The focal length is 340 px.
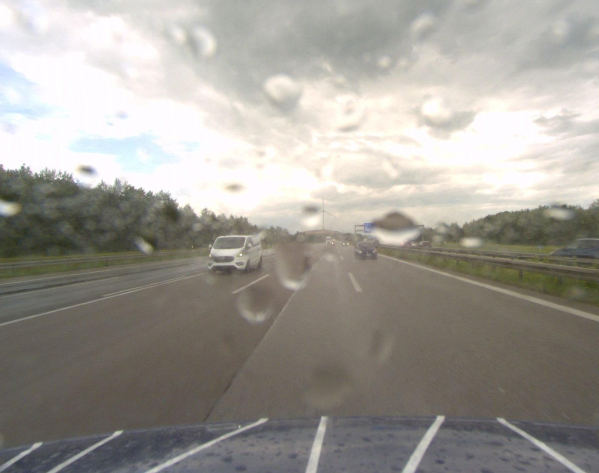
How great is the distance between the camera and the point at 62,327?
300 inches

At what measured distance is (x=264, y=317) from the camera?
7.62 metres

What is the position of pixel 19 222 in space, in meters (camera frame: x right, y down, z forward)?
(-25.98, -1.26, 34.38)

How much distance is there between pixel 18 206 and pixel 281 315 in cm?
3732

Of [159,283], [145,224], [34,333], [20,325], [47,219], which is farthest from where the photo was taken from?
[145,224]

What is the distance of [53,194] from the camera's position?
35.6 meters

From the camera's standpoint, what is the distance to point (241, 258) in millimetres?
17174

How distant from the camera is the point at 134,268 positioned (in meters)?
25.6

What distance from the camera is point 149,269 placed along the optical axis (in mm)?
23283

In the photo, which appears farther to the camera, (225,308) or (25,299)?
(25,299)

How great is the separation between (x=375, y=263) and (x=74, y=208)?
35146 mm

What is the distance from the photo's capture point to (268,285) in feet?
43.5

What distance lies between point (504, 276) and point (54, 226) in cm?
3892

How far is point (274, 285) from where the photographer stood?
519 inches

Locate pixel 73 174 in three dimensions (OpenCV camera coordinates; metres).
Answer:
(-24.85, -6.80, 40.59)

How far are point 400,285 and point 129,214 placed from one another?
4060cm

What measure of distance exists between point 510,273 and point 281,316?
9.38 m

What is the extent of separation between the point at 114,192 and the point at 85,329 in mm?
41916

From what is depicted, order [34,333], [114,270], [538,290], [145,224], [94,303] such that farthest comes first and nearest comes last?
[145,224] > [114,270] > [94,303] > [538,290] > [34,333]

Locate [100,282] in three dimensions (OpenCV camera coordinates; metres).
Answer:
(-8.97, 2.13, 16.40)

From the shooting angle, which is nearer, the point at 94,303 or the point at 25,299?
the point at 94,303

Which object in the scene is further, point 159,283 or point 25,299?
point 159,283

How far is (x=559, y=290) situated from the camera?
894 cm
